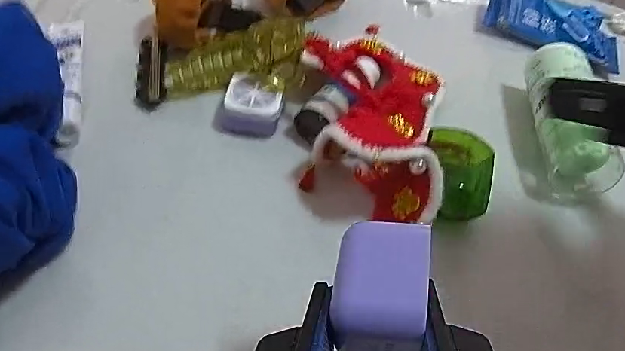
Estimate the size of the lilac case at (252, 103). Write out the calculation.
Physical size ≈ 3.2 cm
Edges: (241, 134), (262, 79)
Size in pixels = √((262 − 241)² + (134 − 79)²) = 59 px
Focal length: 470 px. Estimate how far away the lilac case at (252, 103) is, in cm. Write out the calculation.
Depth = focal length × physical size ÷ size in pixels = 470 × 3.2 ÷ 59 = 25.5 cm
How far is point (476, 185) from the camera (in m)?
0.222
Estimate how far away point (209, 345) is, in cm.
16.9
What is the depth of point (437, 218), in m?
0.230
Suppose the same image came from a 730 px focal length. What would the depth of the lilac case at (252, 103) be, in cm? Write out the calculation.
Depth = focal length × physical size ÷ size in pixels = 730 × 3.2 ÷ 59 = 39.6 cm
